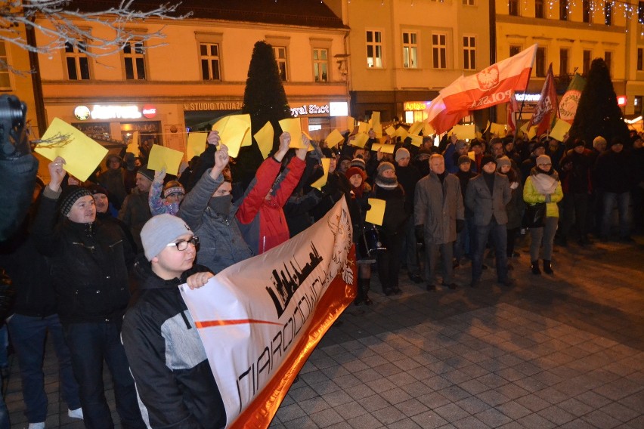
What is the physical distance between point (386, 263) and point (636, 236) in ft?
21.0

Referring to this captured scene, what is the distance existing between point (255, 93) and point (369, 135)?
4.60m

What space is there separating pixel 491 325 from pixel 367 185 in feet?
8.94

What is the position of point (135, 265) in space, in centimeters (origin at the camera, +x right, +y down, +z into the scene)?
(-108, 30, 300)

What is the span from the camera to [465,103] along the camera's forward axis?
11.3 metres

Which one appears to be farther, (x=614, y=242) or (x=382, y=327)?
(x=614, y=242)

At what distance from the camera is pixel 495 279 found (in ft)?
27.1

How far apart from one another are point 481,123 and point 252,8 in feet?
50.2

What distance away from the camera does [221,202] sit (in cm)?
447

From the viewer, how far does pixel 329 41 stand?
2716 centimetres

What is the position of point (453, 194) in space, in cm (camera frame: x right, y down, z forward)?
(200, -30, 782)

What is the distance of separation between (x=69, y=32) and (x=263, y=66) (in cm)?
492

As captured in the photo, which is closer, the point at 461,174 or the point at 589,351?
the point at 589,351

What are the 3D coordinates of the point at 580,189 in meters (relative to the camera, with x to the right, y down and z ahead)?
(5.10, -0.50, 10.18)

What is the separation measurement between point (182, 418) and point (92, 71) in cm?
2302

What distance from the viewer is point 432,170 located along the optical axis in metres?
7.78

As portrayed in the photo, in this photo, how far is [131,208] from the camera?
679 centimetres

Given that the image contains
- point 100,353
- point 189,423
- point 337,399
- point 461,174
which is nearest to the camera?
point 189,423

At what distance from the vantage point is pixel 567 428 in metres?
4.05

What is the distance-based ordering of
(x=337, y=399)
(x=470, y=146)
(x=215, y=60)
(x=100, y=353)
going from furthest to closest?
(x=215, y=60), (x=470, y=146), (x=337, y=399), (x=100, y=353)

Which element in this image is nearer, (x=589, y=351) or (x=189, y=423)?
(x=189, y=423)

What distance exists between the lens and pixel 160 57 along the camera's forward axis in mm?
23641

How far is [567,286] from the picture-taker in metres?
7.68
